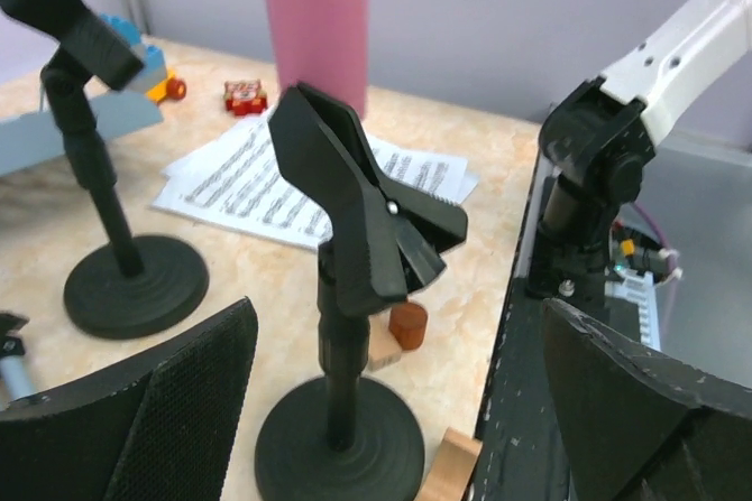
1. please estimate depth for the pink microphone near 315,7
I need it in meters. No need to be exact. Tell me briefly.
It's about 0.14 m away.
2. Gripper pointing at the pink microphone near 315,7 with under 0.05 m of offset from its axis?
No
